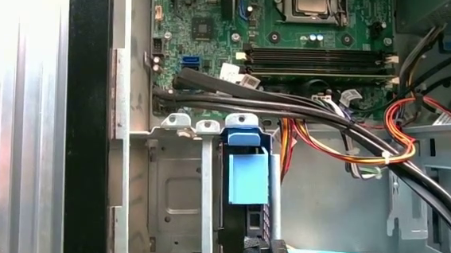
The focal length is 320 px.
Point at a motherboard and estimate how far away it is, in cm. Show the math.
Position in the image: (292, 9)
Opposite edges: (153, 20), (392, 20)
Span in the image = 392 - 153 = 239 px
Physical span ≈ 24.4 cm
Depth = focal length * physical span / span in the image = 320 * 24.4 / 239 = 32.7 cm
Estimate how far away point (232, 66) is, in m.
0.24
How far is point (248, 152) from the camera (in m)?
0.17
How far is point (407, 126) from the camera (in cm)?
30.8
